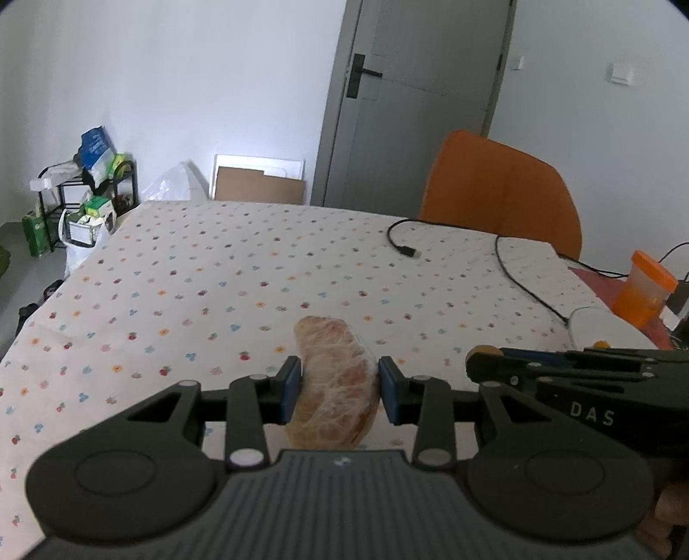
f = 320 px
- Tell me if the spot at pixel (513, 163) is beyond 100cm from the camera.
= no
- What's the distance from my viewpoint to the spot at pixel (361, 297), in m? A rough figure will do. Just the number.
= 0.29
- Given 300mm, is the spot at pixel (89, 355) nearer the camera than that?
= yes
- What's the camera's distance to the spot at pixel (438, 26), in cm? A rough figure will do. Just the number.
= 115
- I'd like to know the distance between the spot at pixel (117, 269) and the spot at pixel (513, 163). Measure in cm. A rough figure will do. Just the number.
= 81
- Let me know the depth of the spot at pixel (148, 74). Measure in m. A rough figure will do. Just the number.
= 1.12
